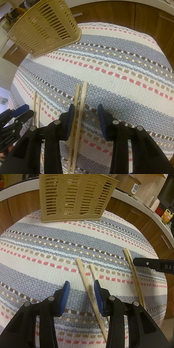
Q1. The striped tablecloth at (31, 259) — depth, in cm?
A1. 12.9 cm

Q2. Where along the depth axis is the tan slotted basket at (74, 196), counting from the camera, in cm?
A2. 14.2 cm

Q3. Find the distance between the point at (105, 256) and the camera. [cm]
A3. 17.4 cm

Q4. The point at (34, 312) or the point at (40, 225): which one is farther away from the camera?
A4. the point at (40, 225)

Q5. Farther one, the point at (121, 227) or the point at (35, 279)?
A5. the point at (121, 227)

